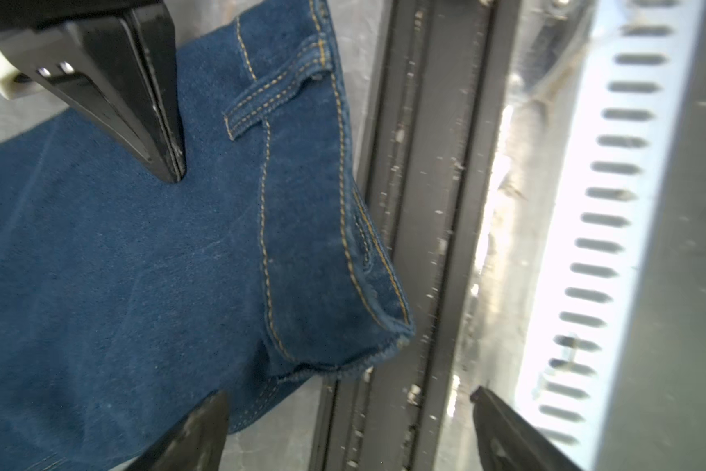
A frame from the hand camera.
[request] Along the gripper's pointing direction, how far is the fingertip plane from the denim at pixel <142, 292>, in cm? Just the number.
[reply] 7.4
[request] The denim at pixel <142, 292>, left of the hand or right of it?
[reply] left
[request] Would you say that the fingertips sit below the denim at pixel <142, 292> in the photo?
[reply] yes
